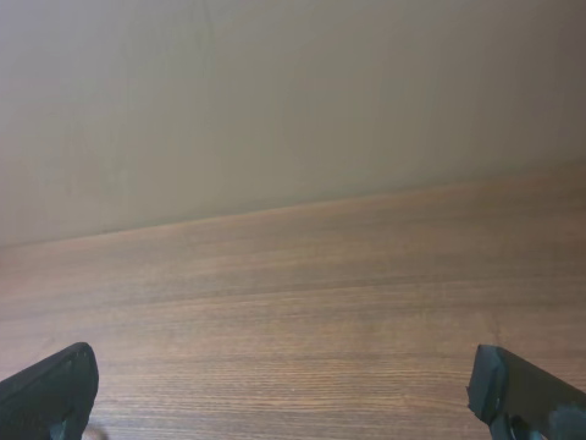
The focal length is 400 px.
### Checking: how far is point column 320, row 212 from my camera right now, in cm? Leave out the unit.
61

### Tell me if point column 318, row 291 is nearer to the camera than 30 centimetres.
No

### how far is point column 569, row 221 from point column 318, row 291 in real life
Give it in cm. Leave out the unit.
29

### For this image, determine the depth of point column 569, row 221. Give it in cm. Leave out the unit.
43

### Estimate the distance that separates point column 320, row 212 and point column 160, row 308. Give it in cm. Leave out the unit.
27

